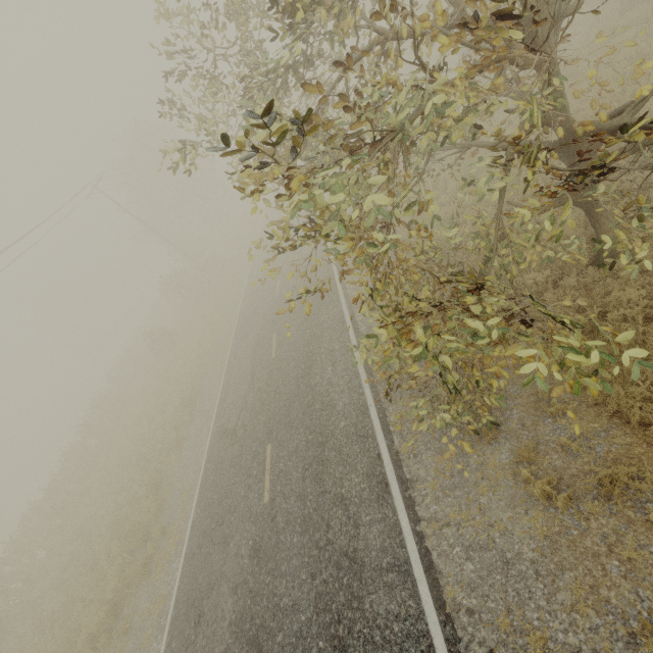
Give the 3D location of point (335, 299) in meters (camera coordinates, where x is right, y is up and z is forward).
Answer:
(0.35, 1.09, 13.19)

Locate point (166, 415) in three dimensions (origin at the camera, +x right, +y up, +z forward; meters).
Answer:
(-8.54, -4.78, 17.47)

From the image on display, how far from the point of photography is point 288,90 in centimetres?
670

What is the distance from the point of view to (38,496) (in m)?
27.9

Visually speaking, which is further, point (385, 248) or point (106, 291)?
point (106, 291)

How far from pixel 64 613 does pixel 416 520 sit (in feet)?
46.1

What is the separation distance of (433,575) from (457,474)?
169 centimetres

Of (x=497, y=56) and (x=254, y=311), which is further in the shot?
(x=254, y=311)

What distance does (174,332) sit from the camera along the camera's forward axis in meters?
26.9

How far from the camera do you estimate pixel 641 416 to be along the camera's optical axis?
501 cm

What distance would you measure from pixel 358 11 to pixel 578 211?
7.41m

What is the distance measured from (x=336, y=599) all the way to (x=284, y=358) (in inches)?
312

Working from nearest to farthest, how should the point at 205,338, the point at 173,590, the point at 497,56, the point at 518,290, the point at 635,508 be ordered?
the point at 497,56 < the point at 635,508 < the point at 518,290 < the point at 173,590 < the point at 205,338

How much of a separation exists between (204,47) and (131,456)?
59.0 ft

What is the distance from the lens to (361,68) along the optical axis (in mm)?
3393

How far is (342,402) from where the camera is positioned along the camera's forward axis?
9.17 meters

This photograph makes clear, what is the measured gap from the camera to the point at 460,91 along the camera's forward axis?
3.21 meters

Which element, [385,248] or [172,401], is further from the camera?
[172,401]

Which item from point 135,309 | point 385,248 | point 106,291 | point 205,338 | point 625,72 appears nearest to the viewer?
point 385,248

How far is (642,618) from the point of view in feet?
12.0
